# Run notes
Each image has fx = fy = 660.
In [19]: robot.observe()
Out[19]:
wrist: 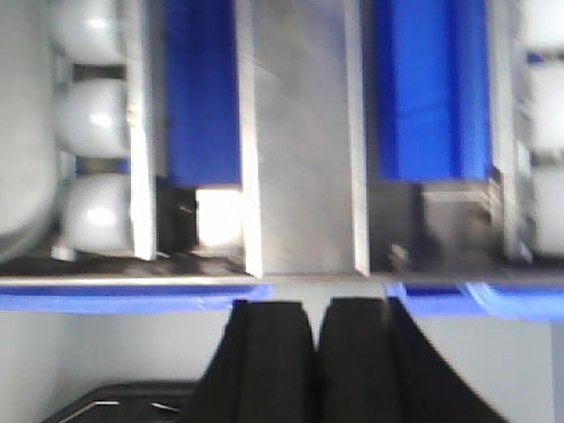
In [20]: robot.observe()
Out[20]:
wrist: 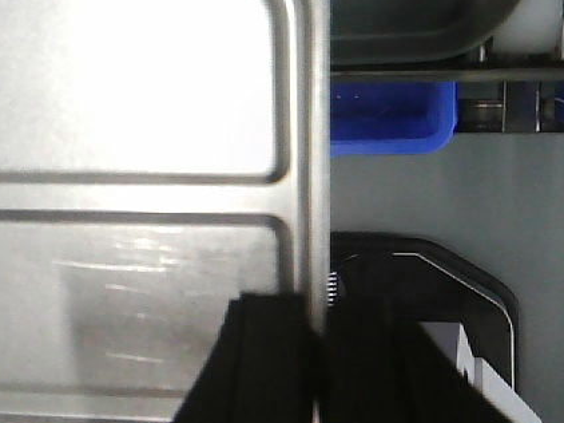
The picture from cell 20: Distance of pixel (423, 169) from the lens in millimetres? I'd say 1013 mm.
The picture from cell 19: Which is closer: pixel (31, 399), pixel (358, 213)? Pixel (358, 213) is closer.
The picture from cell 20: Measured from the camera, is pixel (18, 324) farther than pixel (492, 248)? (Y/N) N
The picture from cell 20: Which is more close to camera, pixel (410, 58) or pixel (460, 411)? That's pixel (460, 411).
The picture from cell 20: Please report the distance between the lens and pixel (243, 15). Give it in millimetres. Maybe 125 mm.
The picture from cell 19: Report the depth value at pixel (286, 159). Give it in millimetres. Its depth is about 225 mm.
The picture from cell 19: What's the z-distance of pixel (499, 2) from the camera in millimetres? 220 mm from the camera.
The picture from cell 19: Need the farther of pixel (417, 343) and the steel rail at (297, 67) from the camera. The steel rail at (297, 67) is farther.
